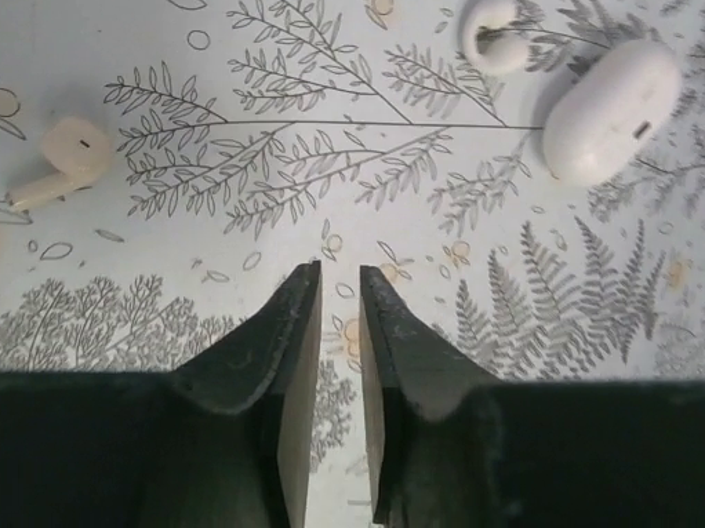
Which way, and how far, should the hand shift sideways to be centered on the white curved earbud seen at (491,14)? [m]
0.053 m right
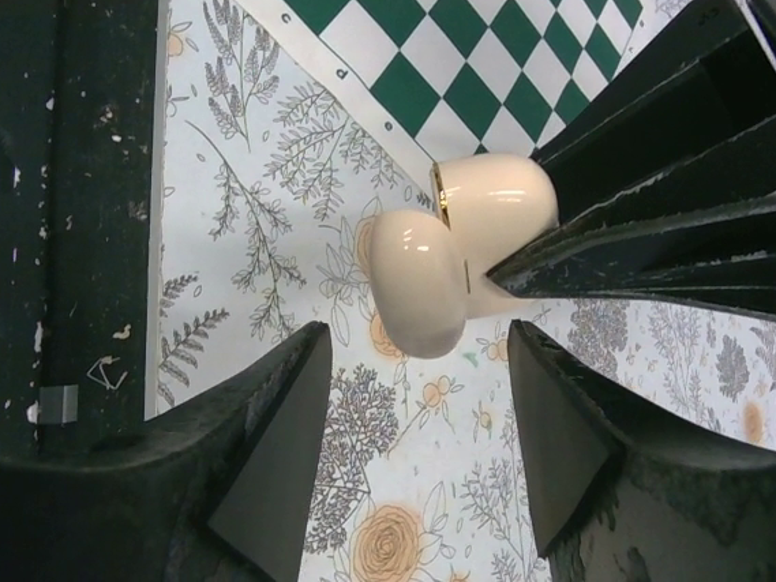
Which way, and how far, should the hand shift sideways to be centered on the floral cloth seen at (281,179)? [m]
0.065 m left
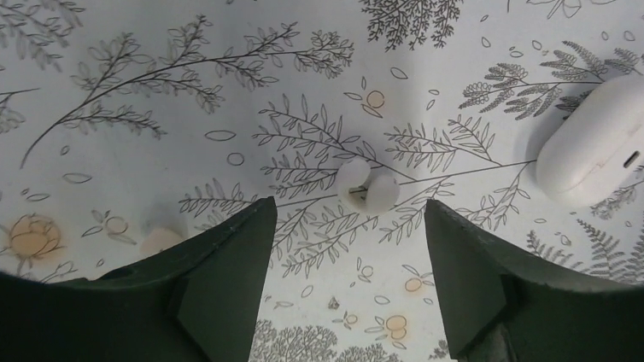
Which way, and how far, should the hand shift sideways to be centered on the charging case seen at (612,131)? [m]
0.112 m right
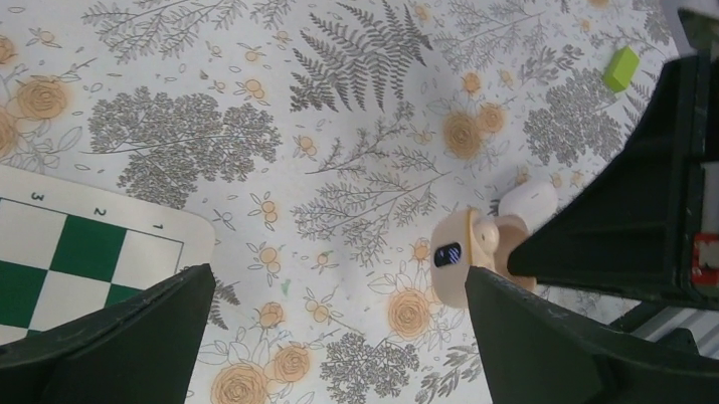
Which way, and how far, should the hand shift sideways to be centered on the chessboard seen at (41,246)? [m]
0.190 m left
